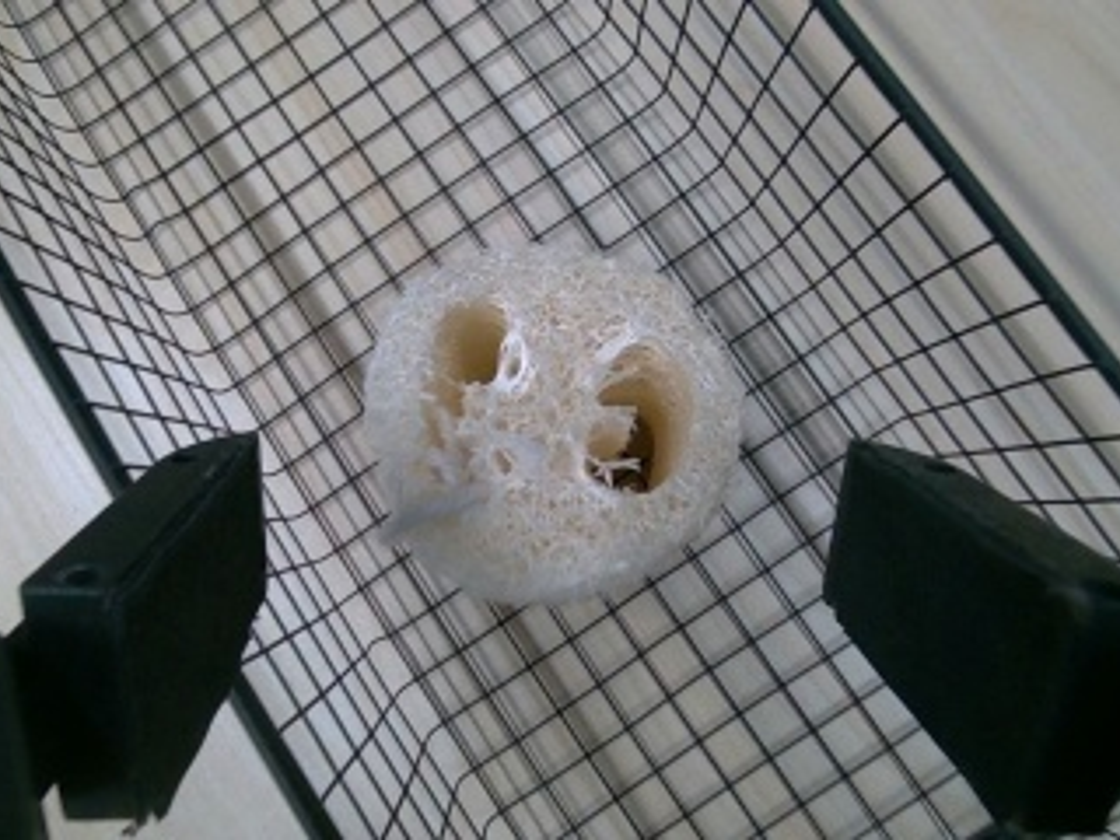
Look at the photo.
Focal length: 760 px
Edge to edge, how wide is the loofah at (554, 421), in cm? 5.9cm
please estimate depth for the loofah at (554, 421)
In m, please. 0.120m
